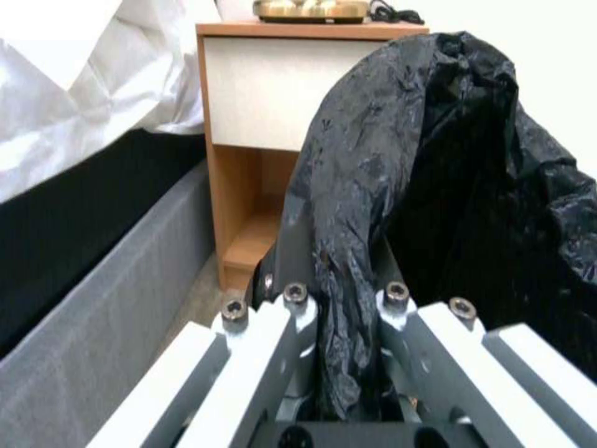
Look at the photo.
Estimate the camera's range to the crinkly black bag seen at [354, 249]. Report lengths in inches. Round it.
about 4 inches
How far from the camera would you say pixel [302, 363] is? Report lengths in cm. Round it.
about 9 centimetres
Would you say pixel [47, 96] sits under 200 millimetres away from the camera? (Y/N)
N
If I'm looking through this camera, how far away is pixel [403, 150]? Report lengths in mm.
about 119 millimetres
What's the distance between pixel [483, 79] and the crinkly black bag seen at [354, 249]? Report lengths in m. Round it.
about 0.11 metres
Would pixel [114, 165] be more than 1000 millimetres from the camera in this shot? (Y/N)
N
